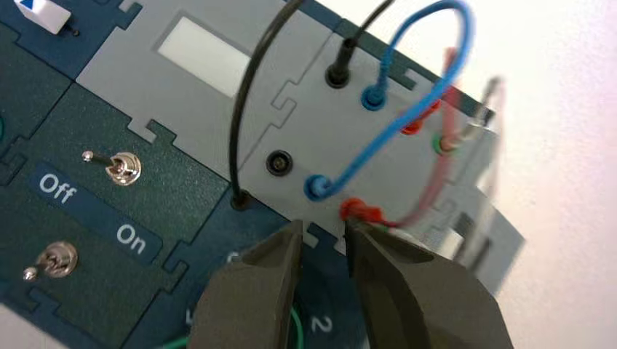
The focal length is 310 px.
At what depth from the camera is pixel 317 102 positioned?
16.5 cm

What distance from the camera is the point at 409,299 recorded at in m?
0.073

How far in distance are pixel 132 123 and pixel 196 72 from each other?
0.043 metres

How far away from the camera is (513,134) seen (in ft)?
0.844

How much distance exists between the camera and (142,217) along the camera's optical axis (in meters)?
0.155

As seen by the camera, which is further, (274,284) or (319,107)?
(319,107)

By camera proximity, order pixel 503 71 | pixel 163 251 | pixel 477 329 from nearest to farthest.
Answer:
1. pixel 477 329
2. pixel 163 251
3. pixel 503 71

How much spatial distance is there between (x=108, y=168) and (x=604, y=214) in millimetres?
359

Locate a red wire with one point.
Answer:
[441, 170]

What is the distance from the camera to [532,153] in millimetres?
256

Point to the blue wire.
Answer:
[436, 89]

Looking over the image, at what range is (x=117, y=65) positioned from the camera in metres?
0.162

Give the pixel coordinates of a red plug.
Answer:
[356, 211]

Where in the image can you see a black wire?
[236,124]

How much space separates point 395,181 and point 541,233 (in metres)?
0.175

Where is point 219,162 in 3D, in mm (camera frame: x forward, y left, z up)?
(159, 45, 5)

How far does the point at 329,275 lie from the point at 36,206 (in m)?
0.151

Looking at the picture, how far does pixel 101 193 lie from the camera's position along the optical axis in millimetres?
155

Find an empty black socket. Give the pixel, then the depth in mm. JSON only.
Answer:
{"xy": [278, 161], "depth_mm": 159}

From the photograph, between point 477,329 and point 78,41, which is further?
point 78,41

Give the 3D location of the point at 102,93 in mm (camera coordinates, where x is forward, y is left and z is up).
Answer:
(160, 107, 42)

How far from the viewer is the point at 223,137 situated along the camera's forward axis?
0.161 meters
